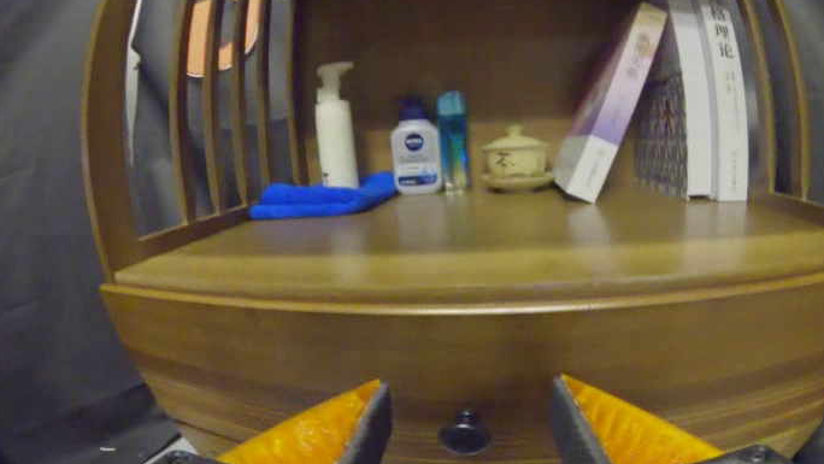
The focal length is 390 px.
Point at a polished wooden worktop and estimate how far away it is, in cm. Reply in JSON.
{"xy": [505, 256], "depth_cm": 21.0}
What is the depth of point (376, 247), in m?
0.246
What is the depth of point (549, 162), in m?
0.480
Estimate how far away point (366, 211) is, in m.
0.391
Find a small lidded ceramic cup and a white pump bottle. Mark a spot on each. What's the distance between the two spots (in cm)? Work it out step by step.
Small lidded ceramic cup: pixel (516, 157), depth ≈ 41.9 cm
White pump bottle: pixel (336, 129), depth ≈ 43.4 cm
Gap in the image plane ≈ 21.6 cm
Depth gap = 43.4 - 41.9 = 1.5 cm
Straight-line distance = √(gap in the image plane² + depth gap²) = √(21.6² + 1.5²) = 21.7 cm
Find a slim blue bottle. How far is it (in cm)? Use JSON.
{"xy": [453, 139], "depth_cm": 46.6}
